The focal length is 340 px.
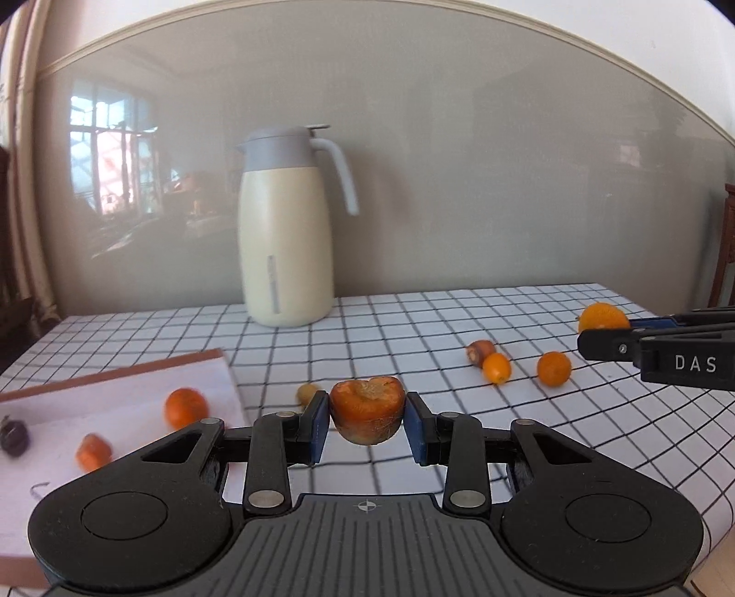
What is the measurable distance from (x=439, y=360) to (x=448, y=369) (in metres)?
0.020

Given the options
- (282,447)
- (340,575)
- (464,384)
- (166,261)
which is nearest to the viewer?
(340,575)

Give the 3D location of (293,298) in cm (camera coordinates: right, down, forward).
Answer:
(-9.8, -2.6, 45.6)

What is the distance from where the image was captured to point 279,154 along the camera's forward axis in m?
0.394

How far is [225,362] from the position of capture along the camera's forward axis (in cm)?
31.7

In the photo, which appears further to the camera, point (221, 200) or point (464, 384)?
point (221, 200)

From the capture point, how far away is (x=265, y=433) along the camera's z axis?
86mm

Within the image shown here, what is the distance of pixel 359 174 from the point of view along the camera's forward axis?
54.2cm

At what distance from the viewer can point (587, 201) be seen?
0.607m

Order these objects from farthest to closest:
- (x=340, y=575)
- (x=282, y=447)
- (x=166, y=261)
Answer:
(x=166, y=261), (x=282, y=447), (x=340, y=575)

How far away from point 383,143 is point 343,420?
515 mm

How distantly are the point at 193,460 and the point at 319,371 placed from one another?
1.011ft

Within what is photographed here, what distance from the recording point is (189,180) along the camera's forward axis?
50.4 cm

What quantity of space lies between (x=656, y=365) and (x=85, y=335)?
693 mm

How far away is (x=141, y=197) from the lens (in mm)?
497

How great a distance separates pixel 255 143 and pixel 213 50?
26.7cm

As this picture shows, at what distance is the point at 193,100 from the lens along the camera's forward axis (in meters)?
0.448

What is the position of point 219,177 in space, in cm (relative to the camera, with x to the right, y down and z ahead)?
(-25.0, -23.7, 51.1)

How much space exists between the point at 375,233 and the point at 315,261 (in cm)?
16.6

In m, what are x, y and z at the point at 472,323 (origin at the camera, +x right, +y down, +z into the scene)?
(0.154, 0.008, 0.486)

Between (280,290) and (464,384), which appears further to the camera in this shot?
(280,290)

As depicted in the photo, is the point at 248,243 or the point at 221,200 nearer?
the point at 248,243

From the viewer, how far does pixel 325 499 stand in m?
0.061
